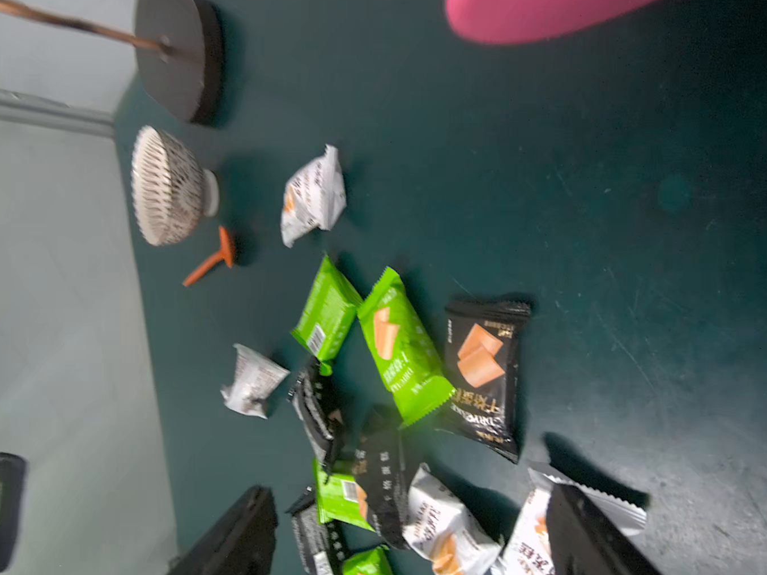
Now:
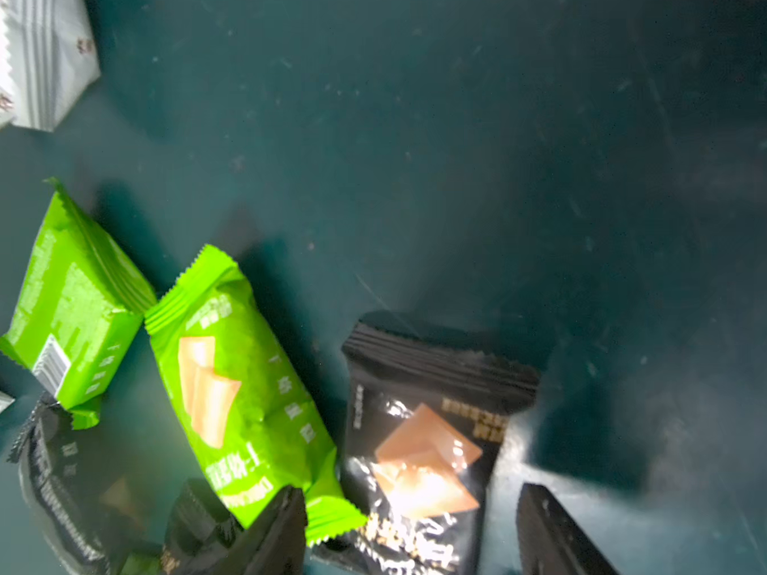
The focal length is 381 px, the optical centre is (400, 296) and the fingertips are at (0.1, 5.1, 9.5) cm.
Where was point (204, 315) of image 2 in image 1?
[385, 298]
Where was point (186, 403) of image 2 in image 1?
[376, 342]
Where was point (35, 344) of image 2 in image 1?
[309, 329]
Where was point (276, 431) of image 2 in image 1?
[414, 348]
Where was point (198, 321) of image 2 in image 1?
[383, 301]
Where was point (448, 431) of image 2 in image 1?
[487, 335]
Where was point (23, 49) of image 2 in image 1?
[324, 200]
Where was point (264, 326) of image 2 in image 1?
[410, 304]
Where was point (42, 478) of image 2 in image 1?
[307, 397]
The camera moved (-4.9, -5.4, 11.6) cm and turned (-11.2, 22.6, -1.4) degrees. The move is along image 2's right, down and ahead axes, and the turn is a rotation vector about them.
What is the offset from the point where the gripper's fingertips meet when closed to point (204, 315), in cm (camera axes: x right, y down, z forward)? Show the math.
Match in image 1: (385, 298)
Lens distortion: small
With the camera's turn undone = (385, 298) rotated by (11.2, -22.6, 1.4) degrees = (222, 215)
Parallax in y = 215 - 315 = -100 px
Pixels from centre = 215 - 296 = -81 px
Depth = (focal length · move down - pixels from centre · move ahead) / parallax = (381 · (-5.4) - (-81) · 11.6) / (-100) = (-2057.4 - (-939.6)) / (-100) = -1117.8 / (-100) = 11.2 cm
Right of the camera = (x - centre x) · depth / focal length = (204 - 400) · 11.2 / 381 = -5.8 cm
Down from the camera = (y - centre y) · depth / focal length = (315 - 296) · 11.2 / 381 = 0.6 cm
From the fingertips = (right, down, depth) - fingertips = (-5.8, 0.6, 11.2) - (0.1, 5.1, 9.5) = (-5.9, -4.5, 1.7) cm
Between the fingers? no
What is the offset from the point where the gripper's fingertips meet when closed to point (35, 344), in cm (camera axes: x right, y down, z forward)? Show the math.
Match in image 1: (309, 329)
Lens distortion: small
With the camera's turn undone = (309, 329) rotated by (11.2, -22.6, 1.4) degrees = (122, 247)
Parallax in y = 247 - 344 = -97 px
Pixels from centre = 247 - 296 = -49 px
Depth = (focal length · move down - pixels from centre · move ahead) / parallax = (381 · (-5.4) - (-49) · 11.6) / (-97) = (-2057.4 - (-568.4)) / (-97) = -1489 / (-97) = 15.4 cm
Right of the camera = (x - centre x) · depth / focal length = (35 - 400) · 15.4 / 381 = -14.8 cm
Down from the camera = (y - centre y) · depth / focal length = (344 - 296) · 15.4 / 381 = 1.9 cm
From the fingertips = (right, down, depth) - fingertips = (-14.8, 1.9, 15.4) - (0.1, 5.1, 9.5) = (-14.9, -3.2, 5.9) cm
Between the fingers? no
